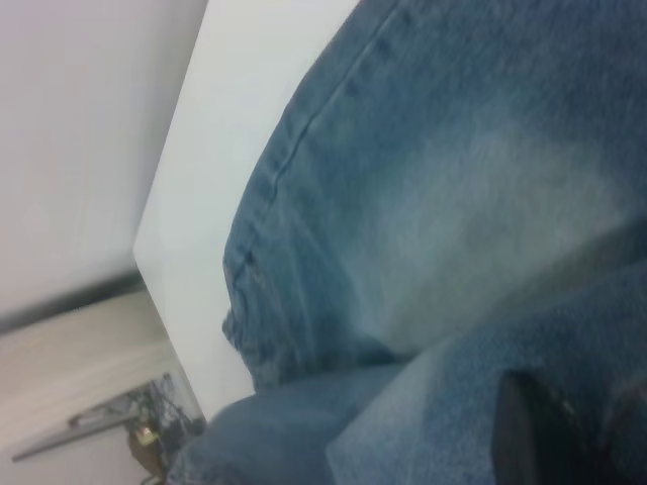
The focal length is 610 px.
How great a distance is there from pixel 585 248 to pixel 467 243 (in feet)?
0.177

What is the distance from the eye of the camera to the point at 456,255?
25.3 centimetres

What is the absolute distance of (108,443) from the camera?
321.7 cm

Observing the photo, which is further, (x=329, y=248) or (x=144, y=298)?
(x=144, y=298)

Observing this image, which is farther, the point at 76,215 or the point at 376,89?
the point at 76,215

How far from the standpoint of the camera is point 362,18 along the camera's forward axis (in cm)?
25.5

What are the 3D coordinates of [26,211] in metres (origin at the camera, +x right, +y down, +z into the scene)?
(-0.306, -0.038, 0.653)

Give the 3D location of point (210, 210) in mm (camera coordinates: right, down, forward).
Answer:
(-93, -33, 534)

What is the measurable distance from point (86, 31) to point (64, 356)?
2.037ft

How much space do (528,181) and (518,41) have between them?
1.80 inches

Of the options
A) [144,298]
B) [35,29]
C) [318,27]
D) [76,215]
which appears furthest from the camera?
[144,298]

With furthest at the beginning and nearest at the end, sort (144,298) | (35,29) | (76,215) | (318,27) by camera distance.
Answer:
1. (144,298)
2. (76,215)
3. (35,29)
4. (318,27)

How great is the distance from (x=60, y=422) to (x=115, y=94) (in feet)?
2.090

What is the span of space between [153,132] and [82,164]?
76 mm

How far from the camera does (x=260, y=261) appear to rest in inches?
17.56

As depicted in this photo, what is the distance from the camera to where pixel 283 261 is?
1.344ft

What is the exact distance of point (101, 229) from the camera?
79.6cm

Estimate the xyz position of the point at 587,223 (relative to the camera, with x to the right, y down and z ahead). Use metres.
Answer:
(0.085, -0.008, 0.195)

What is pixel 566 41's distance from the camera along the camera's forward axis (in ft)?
0.594

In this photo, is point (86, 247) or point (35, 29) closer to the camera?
point (35, 29)

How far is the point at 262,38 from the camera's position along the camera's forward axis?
0.337 meters

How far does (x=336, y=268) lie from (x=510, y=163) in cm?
15.1

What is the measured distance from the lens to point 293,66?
31.9cm
